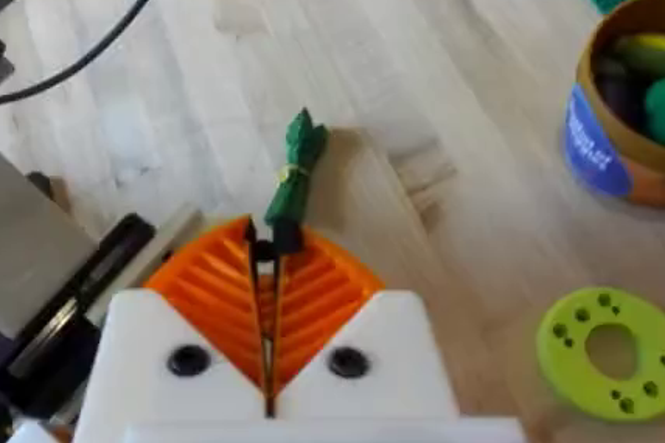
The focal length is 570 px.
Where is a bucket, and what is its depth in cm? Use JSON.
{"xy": [626, 167], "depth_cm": 38.9}
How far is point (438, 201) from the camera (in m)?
0.466
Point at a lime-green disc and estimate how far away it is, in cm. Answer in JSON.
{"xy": [637, 398], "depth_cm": 37.1}
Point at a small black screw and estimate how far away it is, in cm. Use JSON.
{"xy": [347, 359], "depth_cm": 12.3}
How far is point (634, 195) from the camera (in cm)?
41.2
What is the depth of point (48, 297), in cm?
25.1
